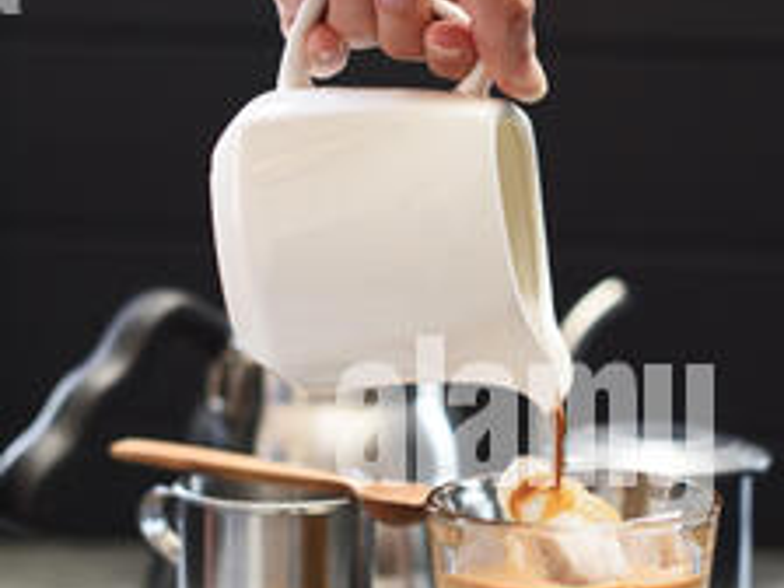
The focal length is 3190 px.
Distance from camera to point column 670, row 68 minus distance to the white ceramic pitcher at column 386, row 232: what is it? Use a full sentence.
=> Compared with the white ceramic pitcher at column 386, row 232, point column 670, row 68 is farther from the lens by 0.54 metres.
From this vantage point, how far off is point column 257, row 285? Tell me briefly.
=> Point column 257, row 285 is at a depth of 0.91 metres.
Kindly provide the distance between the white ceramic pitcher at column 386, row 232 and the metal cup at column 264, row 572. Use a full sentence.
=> The 3D distance between the white ceramic pitcher at column 386, row 232 and the metal cup at column 264, row 572 comes to 0.18 metres.
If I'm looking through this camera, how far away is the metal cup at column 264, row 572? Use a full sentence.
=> In camera coordinates, the metal cup at column 264, row 572 has a depth of 1.05 metres.
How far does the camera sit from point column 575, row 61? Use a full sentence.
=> In this image, the depth of point column 575, row 61 is roughly 1.44 metres.
